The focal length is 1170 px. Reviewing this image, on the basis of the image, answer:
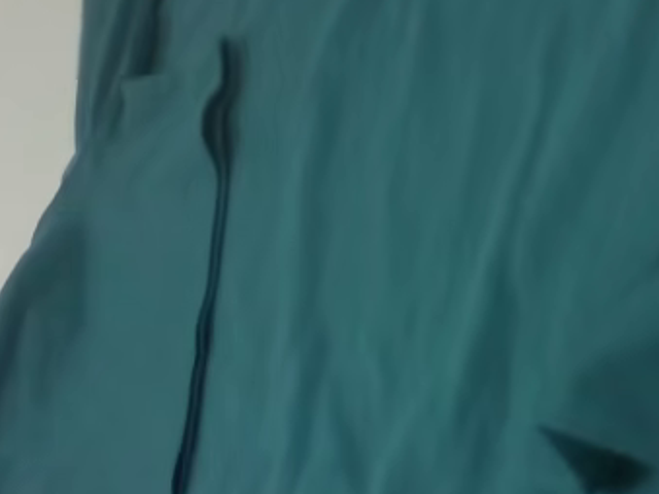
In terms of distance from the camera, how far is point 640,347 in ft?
0.852

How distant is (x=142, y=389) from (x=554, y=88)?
0.200 m

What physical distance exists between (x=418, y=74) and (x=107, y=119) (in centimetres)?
20.2

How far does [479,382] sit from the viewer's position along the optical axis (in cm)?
30.1

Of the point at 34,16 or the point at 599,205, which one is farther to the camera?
the point at 34,16

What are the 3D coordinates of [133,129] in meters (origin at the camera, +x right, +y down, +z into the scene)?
(-0.083, -0.050, 0.515)

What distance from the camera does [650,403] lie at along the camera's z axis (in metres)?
0.253

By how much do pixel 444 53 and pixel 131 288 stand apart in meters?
0.171

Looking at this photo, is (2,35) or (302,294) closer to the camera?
(302,294)

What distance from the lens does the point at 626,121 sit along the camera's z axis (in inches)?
11.42

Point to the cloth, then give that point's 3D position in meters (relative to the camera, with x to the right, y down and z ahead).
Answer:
(584, 220), at (0.063, -0.007, 0.291)

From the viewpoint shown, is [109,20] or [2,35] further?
[2,35]

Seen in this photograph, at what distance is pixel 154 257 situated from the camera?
463 millimetres

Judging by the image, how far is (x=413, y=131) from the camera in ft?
1.188

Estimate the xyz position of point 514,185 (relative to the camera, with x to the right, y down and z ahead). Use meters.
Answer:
(0.050, -0.017, 0.316)

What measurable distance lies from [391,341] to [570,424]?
0.257ft

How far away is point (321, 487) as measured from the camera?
340mm

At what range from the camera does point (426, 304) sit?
0.329 m
